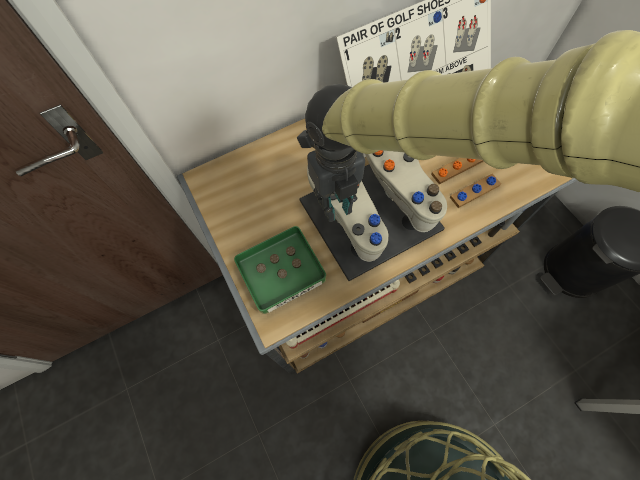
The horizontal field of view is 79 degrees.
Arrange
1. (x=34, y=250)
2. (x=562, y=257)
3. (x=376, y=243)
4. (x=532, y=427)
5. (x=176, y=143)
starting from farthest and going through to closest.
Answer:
(x=562, y=257) → (x=532, y=427) → (x=34, y=250) → (x=176, y=143) → (x=376, y=243)

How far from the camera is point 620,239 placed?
52.21 inches

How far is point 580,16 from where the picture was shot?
4.454ft

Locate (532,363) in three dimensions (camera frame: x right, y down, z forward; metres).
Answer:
(0.847, 0.492, 1.536)

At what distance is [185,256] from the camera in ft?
4.68

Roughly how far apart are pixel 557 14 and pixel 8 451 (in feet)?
8.40

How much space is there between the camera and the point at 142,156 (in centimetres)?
92.0

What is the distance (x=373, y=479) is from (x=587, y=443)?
2.834 ft

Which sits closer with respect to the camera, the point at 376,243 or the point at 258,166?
the point at 376,243

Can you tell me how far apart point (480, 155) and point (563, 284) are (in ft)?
5.22

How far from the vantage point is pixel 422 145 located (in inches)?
14.28

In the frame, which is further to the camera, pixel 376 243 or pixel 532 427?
pixel 532 427

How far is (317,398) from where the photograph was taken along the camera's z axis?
151.0 centimetres

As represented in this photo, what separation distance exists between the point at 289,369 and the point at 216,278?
566mm

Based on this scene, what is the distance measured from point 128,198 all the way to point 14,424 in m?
1.18

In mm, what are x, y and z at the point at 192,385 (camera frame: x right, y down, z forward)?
(-511, 584, 1544)

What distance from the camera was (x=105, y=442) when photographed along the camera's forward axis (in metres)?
1.47

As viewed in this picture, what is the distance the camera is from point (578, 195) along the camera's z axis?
1717mm

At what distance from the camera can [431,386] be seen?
151.4 centimetres

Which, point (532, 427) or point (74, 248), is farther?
point (532, 427)

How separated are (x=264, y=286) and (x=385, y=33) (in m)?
0.65

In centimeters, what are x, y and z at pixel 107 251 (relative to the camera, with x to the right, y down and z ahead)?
(-64.8, 3.5, 117.5)

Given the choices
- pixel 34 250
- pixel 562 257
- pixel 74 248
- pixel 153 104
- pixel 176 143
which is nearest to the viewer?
pixel 153 104
